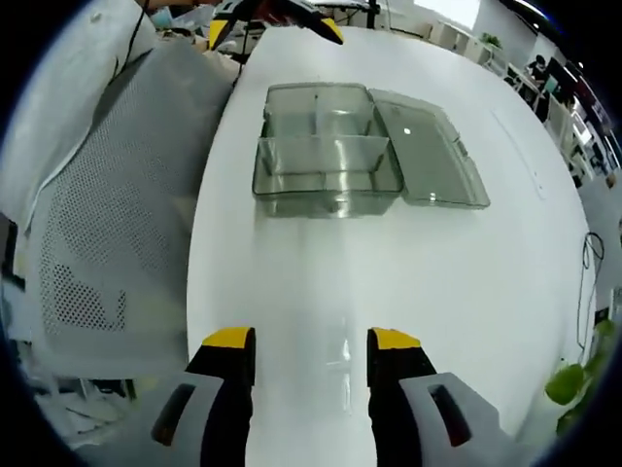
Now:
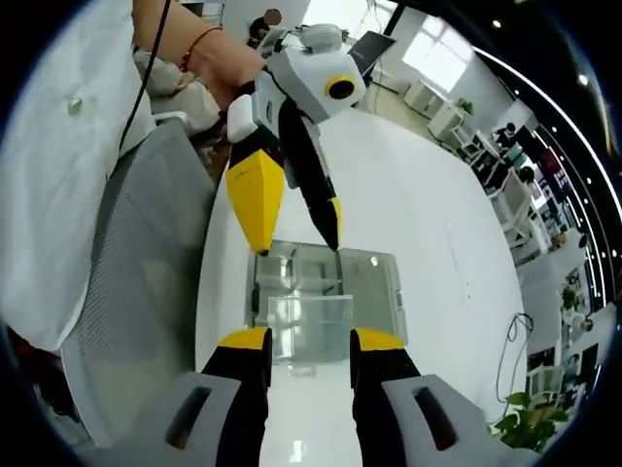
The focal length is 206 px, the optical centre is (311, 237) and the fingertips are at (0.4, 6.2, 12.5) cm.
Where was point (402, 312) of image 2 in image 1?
[471, 162]
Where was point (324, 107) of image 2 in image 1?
out of view
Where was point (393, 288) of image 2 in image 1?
[449, 138]
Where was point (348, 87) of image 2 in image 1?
out of view
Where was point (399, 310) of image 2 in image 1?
[466, 160]
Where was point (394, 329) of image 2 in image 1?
[463, 179]
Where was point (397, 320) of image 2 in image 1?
[467, 172]
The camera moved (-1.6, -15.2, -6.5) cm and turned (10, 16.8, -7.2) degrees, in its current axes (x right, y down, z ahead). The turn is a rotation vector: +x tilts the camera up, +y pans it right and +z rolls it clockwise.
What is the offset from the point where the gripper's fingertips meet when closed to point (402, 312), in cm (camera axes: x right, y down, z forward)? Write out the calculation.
Match in image 1: (471, 162)
Lens distortion: too large to triangulate
Depth ~ 29.7 cm
Right of the camera ~ 14.9 cm
Down from the camera ~ 12.3 cm
Offset = (right, down, depth) - fingertips = (14.9, 12.3, 29.7) - (0.4, 6.2, 12.5) = (14.5, 6.1, 17.2) cm
Between the fingers? no
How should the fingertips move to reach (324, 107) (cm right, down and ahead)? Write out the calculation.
Match in image 1: out of view, so can't triangulate
Depth ~ 15.7 cm
Right of the camera ~ 1.1 cm
Down from the camera ~ -11.6 cm
Offset = (right, down, depth) - fingertips = (1.1, -11.6, 15.7) - (0.4, 6.2, 12.5) = (0.7, -17.8, 3.2) cm
Between the fingers? no
